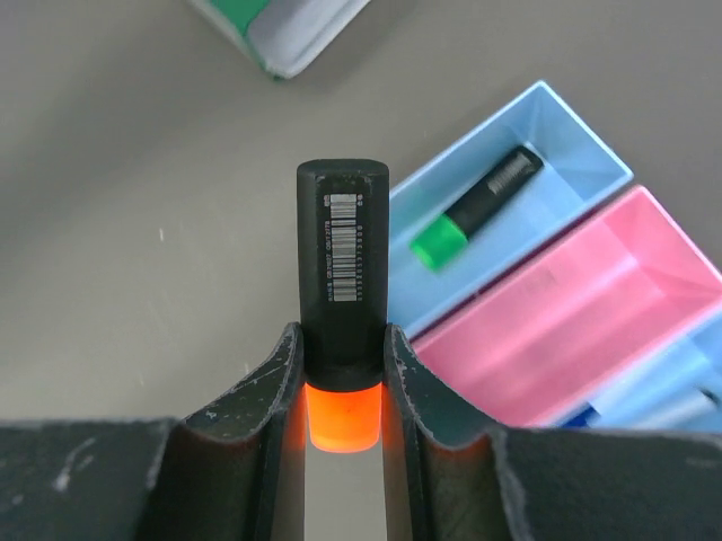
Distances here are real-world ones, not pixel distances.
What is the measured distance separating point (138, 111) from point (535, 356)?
1.211ft

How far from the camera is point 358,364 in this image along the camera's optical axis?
13.4 cm

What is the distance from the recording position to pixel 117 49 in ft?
1.225

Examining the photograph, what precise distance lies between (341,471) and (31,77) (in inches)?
16.92

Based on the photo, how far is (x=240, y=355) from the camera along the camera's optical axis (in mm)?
345

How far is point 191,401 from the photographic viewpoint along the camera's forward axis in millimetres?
351

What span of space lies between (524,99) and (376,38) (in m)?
0.142

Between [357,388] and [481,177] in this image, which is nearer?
[357,388]

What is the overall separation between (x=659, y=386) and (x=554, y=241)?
0.121 metres

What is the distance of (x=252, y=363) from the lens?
344 millimetres

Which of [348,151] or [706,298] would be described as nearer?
[706,298]

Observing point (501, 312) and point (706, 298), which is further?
point (501, 312)

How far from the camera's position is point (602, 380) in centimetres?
24.1

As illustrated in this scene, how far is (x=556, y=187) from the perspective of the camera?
0.992ft

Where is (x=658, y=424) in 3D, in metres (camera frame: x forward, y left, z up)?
(0.285, -0.194, -0.098)

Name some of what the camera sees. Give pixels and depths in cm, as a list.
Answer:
- green-capped highlighter (480, 209): 29.7 cm
- orange cap (344, 422): 14.7 cm
- pink tray (587, 304): 29.9 cm

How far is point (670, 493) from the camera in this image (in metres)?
0.031

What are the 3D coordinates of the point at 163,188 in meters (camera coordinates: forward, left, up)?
(0.362, 0.163, 0.070)
